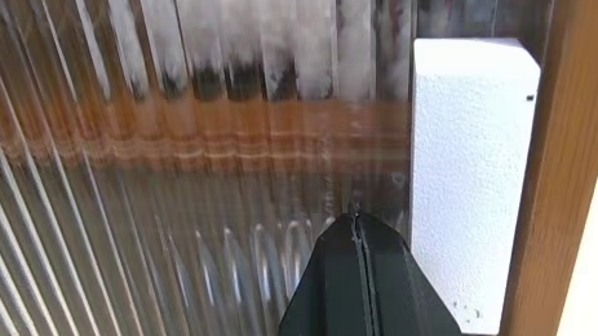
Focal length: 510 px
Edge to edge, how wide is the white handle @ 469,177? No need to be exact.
0.02 m
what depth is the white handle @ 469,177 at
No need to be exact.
0.09 m
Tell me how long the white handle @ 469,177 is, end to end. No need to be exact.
0.06 m
